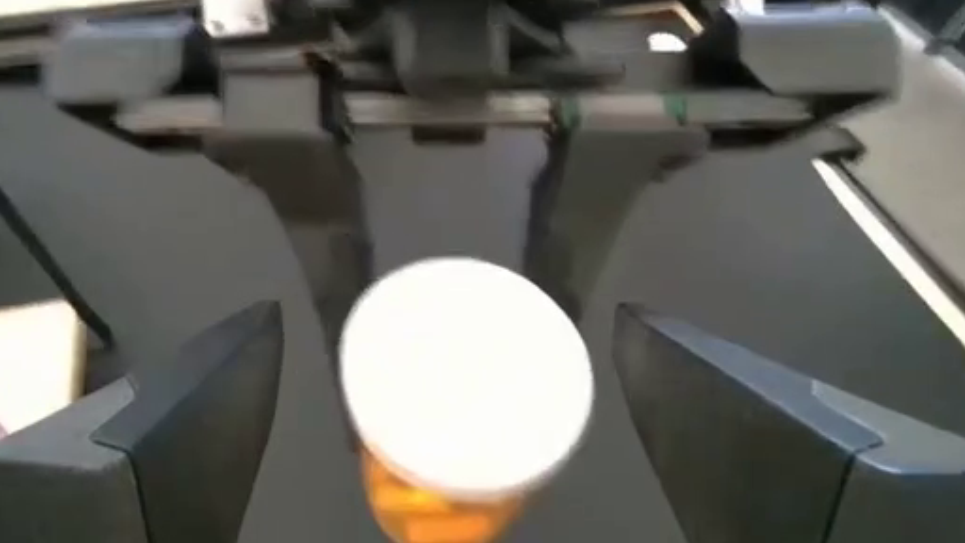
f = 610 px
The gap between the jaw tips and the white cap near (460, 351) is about 4 millimeters.
